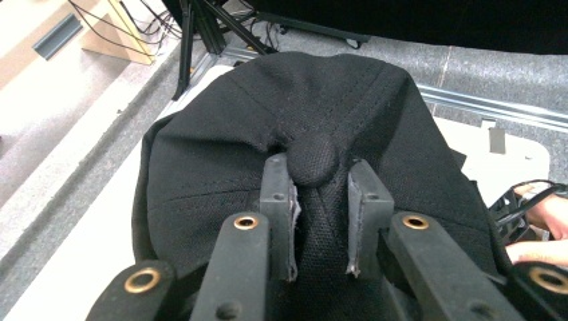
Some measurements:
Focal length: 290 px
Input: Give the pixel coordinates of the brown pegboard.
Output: I can't see the brown pegboard here.
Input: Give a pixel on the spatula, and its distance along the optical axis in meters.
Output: I don't see the spatula anywhere in the frame.
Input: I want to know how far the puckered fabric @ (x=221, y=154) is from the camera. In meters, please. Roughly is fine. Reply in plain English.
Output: The camera is separated from the puckered fabric @ (x=221, y=154) by 0.12 metres.
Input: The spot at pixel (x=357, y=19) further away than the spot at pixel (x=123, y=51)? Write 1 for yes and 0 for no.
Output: 0
